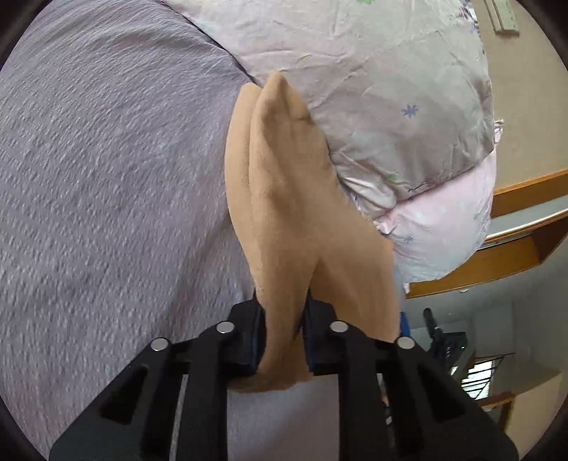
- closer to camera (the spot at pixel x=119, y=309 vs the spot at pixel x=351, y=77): the spot at pixel x=119, y=309
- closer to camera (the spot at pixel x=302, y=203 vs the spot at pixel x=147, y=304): the spot at pixel x=147, y=304
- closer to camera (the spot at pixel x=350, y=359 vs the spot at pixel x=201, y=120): the spot at pixel x=350, y=359
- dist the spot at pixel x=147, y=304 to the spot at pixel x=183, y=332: 0.020 m
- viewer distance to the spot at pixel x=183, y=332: 0.078 m
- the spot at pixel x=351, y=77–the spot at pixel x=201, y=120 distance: 0.150 m
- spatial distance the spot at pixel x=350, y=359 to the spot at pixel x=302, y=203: 0.112 m
